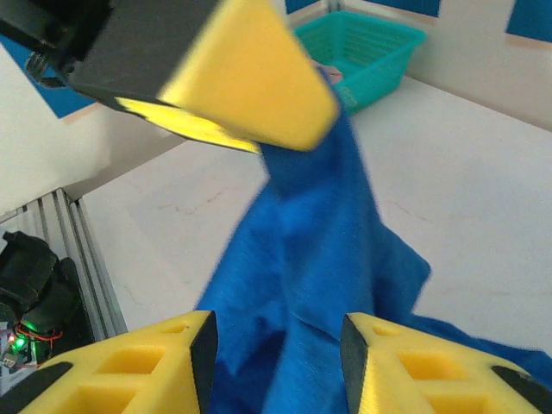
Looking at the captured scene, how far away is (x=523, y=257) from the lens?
1.354ft

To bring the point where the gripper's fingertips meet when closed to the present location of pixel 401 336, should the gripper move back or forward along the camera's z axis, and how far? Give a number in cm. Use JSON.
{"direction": "back", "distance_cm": 1.9}

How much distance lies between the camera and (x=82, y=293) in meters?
0.497

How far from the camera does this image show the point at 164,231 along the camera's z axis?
554mm

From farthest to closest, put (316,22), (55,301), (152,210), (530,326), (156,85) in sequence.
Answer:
(316,22)
(152,210)
(55,301)
(530,326)
(156,85)

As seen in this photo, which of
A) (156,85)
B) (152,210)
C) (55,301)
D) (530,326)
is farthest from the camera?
(152,210)

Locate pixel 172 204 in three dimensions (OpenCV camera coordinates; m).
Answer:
(-0.178, -0.004, 0.594)

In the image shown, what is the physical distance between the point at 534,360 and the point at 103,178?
2.511 feet

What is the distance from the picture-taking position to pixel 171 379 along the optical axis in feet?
0.197

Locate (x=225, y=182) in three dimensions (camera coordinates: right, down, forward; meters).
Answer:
(-0.087, -0.044, 0.607)

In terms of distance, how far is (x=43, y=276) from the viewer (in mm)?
404

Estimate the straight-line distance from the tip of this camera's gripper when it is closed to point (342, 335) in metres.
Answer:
0.018

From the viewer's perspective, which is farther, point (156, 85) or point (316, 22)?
point (316, 22)

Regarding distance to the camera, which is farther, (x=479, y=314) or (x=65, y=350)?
(x=65, y=350)

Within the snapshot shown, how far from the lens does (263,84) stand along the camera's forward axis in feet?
0.258

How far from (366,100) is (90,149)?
0.559 meters

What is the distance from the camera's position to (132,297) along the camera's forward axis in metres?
0.479

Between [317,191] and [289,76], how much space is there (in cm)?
3.3

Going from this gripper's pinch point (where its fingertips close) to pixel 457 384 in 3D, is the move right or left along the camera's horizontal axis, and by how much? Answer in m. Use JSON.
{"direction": "right", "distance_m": 0.030}

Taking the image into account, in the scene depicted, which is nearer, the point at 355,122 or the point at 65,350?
the point at 65,350

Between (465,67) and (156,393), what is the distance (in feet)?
2.397

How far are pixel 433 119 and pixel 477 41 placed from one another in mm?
141

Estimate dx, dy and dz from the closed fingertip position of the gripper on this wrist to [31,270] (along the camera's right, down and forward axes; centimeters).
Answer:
(-28.5, 4.0, 29.8)

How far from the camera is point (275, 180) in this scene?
95mm

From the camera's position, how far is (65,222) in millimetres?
614

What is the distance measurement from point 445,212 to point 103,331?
49.8cm

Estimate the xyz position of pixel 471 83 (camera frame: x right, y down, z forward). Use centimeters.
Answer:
(36.5, -22.9, 62.1)
